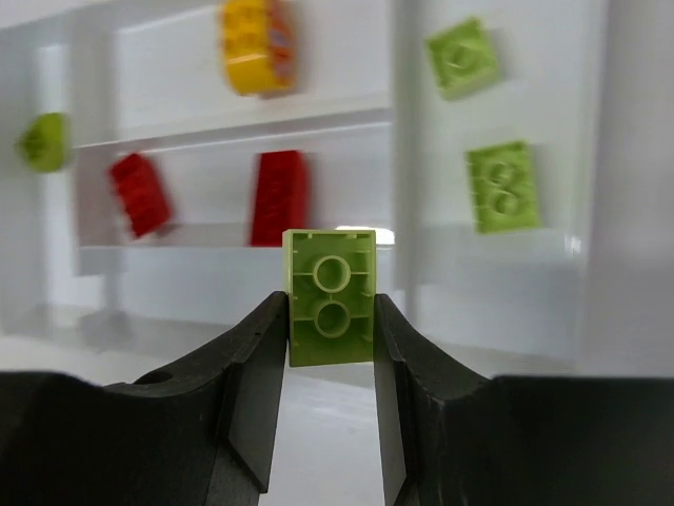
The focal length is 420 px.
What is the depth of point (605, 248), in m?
0.222
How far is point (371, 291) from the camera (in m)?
0.150
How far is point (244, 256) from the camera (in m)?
0.307
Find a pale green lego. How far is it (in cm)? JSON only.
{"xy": [464, 62], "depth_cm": 22.4}
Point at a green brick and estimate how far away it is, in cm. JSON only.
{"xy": [331, 264], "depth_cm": 14.6}
